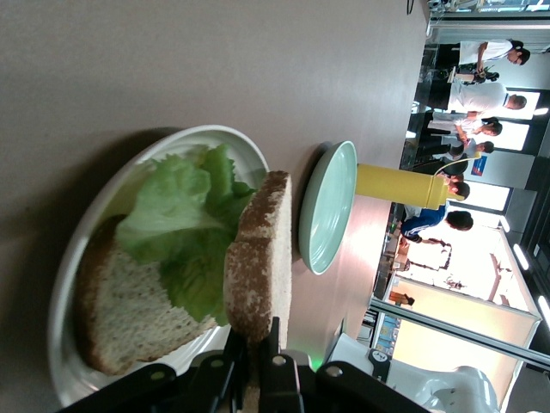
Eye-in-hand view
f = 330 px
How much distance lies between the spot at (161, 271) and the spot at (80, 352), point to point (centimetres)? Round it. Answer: 6 centimetres
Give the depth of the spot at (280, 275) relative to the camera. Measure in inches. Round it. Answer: 6 inches
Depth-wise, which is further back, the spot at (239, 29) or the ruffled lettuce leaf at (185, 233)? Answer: The spot at (239, 29)
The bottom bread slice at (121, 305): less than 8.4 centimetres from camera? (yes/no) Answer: No
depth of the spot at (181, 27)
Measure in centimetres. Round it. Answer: 20 centimetres
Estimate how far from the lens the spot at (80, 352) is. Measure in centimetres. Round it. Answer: 17 centimetres
